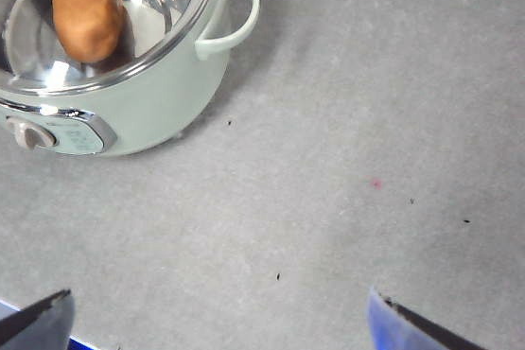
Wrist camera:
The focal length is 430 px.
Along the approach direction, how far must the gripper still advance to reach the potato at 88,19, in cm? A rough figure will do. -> 28 centimeters ahead.
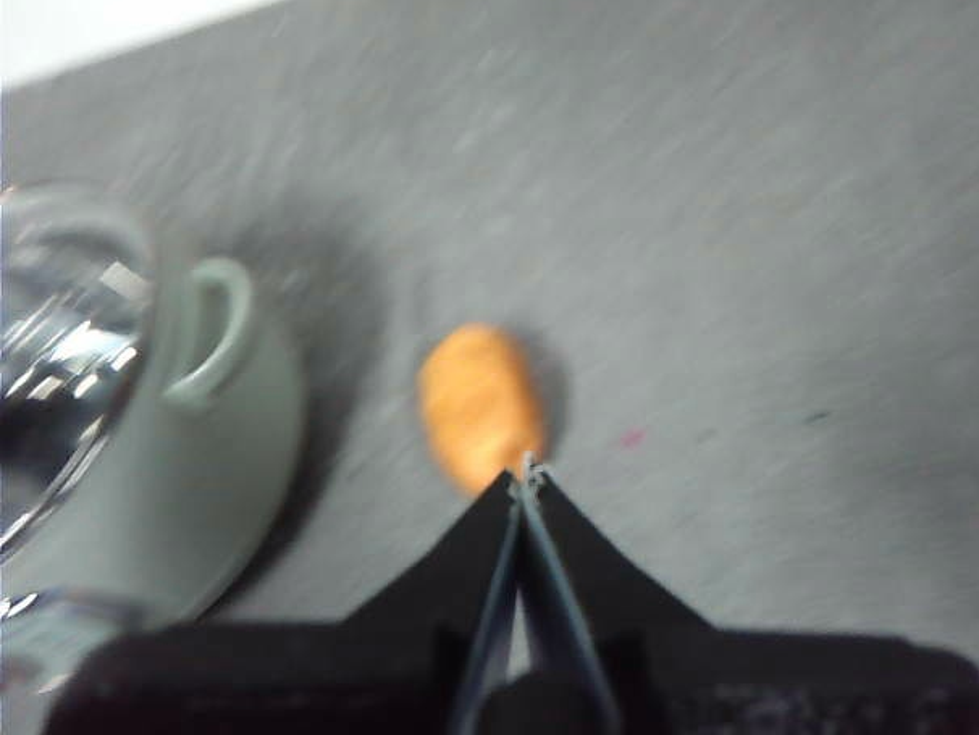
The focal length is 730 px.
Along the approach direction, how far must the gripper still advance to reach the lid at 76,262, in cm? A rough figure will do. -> 30 centimeters ahead.
